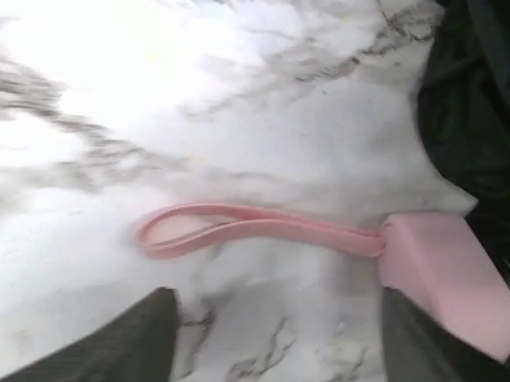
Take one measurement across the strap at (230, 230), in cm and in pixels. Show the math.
Actual size: about 7.1 cm
Edges: (139, 231), (363, 229)
Size in pixels = sqrt((363 - 139)^2 + (231 - 229)^2) = 224 px
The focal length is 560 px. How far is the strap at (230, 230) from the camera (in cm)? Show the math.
Depth = focal length * actual size / size in pixels = 560 * 7.1 / 224 = 17.8 cm
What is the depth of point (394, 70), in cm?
18.2
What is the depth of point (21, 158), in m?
0.156
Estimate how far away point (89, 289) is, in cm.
16.7
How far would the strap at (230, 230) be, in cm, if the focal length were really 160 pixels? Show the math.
Depth = focal length * actual size / size in pixels = 160 * 7.1 / 224 = 5.1 cm
